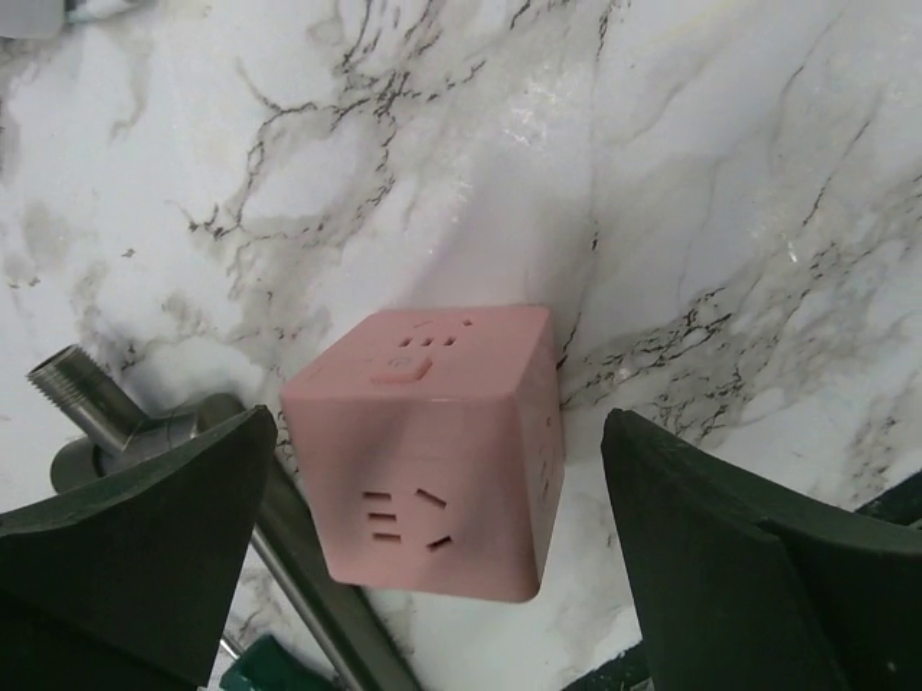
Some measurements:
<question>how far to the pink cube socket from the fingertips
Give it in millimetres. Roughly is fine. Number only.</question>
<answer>23</answer>
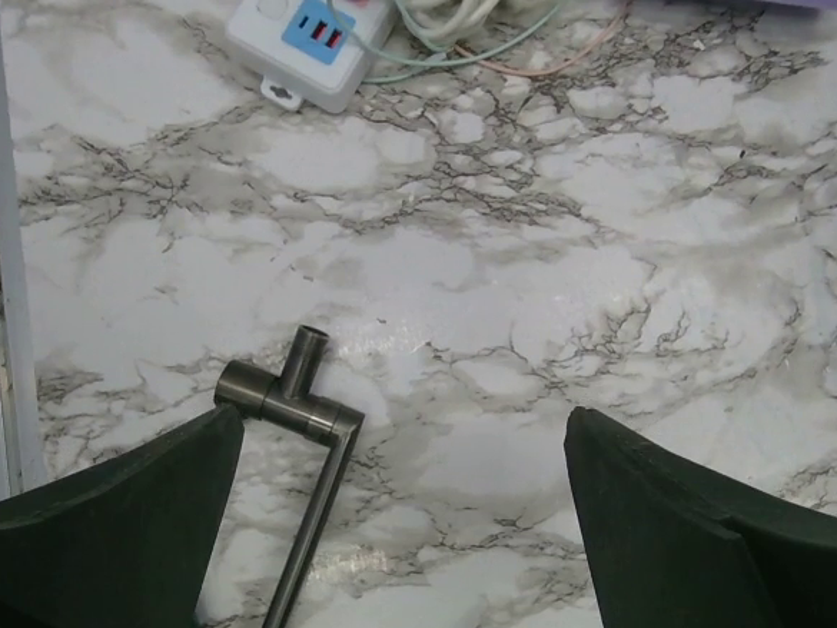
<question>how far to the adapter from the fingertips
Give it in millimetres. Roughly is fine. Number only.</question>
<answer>287</answer>
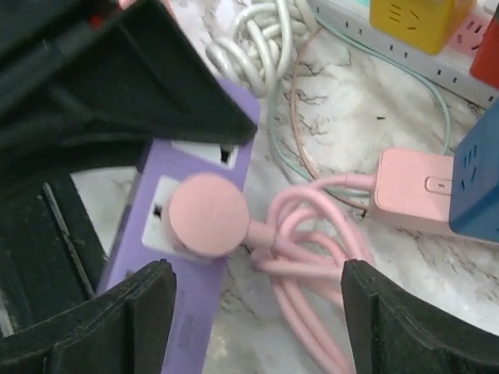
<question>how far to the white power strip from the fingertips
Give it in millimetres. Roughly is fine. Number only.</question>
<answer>265</answer>
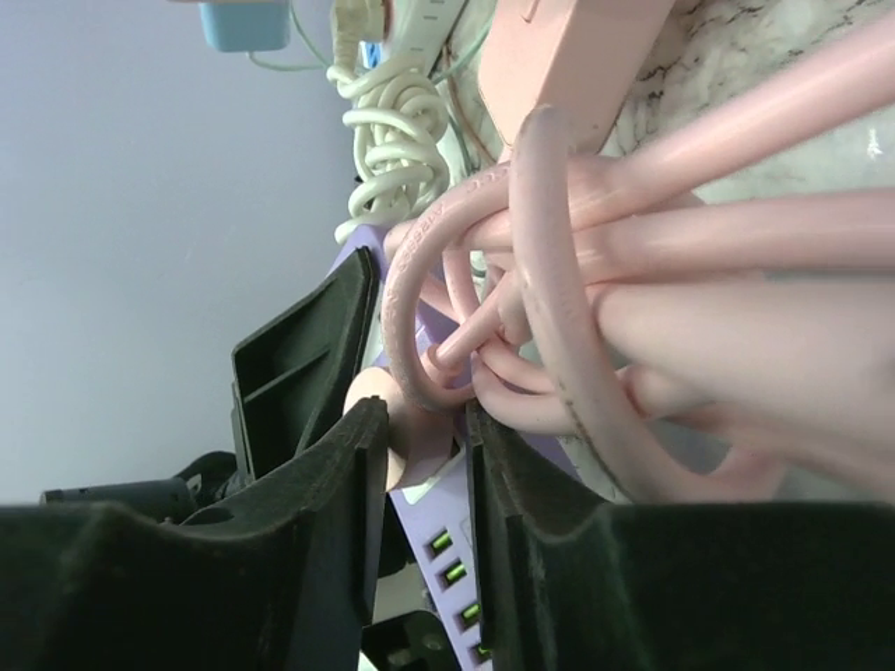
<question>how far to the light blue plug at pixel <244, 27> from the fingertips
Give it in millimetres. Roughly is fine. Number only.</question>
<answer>225</answer>
